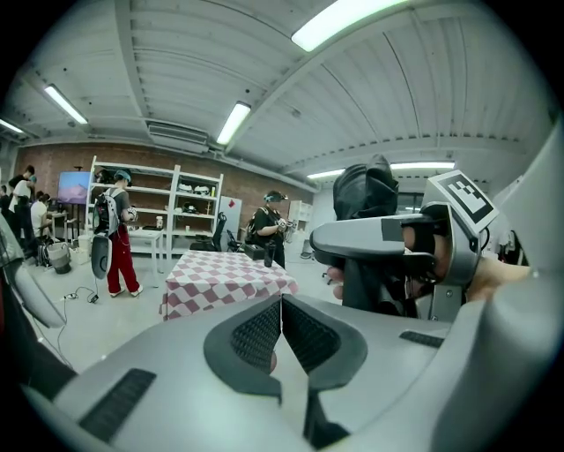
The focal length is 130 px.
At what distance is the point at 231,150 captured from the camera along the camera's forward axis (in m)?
3.468

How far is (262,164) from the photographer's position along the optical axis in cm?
429.4

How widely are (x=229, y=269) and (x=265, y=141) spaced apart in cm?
309.8

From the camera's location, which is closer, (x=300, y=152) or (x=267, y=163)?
(x=300, y=152)

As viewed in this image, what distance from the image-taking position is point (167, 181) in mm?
2771

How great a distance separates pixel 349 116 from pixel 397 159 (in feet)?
5.667

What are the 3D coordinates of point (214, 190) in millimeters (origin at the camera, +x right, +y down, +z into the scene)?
(-1646, -955, 3036)

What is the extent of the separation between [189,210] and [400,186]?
631.9cm

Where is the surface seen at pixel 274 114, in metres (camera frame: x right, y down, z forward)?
(-0.124, -2.006, 1.928)

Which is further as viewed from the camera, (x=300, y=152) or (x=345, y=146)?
(x=300, y=152)

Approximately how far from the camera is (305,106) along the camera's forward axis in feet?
5.406

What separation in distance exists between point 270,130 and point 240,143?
3.532ft

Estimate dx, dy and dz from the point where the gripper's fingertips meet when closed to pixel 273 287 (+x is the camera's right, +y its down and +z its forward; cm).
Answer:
(-6.1, 33.3, 73.7)

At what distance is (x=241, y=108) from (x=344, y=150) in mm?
2365

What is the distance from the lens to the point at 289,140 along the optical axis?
2742mm

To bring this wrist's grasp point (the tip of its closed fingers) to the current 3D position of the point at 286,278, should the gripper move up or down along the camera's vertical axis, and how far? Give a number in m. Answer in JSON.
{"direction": "down", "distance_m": 0.298}

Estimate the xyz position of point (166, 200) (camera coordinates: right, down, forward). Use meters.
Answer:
(-2.986, -0.731, 2.811)

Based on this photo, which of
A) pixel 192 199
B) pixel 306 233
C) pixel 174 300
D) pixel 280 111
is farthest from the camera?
pixel 306 233

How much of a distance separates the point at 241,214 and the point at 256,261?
10.411 feet

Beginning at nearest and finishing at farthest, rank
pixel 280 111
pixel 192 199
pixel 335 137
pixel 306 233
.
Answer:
pixel 280 111 → pixel 335 137 → pixel 192 199 → pixel 306 233

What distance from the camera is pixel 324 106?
156.6 centimetres

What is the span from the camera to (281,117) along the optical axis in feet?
6.578

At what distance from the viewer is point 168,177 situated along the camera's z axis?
2.732 m

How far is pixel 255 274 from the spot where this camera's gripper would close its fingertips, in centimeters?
85.4

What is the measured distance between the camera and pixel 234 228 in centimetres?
338.9

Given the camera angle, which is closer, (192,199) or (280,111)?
(280,111)

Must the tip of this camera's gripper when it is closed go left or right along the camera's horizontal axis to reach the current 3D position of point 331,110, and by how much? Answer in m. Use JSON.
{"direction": "right", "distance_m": 0.774}
